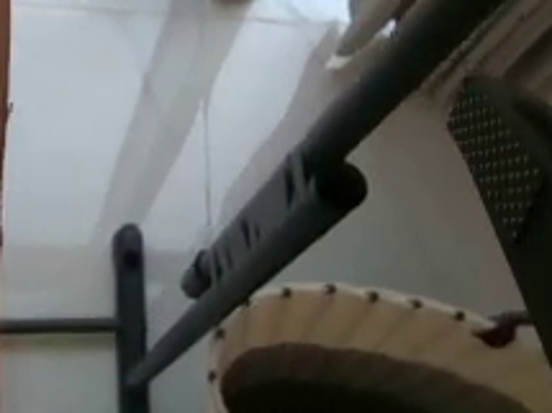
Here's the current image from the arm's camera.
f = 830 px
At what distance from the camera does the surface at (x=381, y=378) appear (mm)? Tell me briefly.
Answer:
Along the camera's viewing axis, the surface at (x=381, y=378) is 950mm out.
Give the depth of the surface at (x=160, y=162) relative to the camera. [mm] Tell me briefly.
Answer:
The surface at (x=160, y=162) is at a depth of 1217mm.
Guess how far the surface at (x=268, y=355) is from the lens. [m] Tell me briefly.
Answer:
Measured from the camera, the surface at (x=268, y=355) is 0.876m away.
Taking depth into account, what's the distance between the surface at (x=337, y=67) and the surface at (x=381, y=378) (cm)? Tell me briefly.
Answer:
The straight-line distance between the surface at (x=337, y=67) and the surface at (x=381, y=378) is 55.3cm.
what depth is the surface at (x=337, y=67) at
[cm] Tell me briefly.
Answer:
Relative to the camera, the surface at (x=337, y=67) sits at a depth of 133.6cm.
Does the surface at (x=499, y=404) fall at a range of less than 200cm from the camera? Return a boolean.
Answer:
True
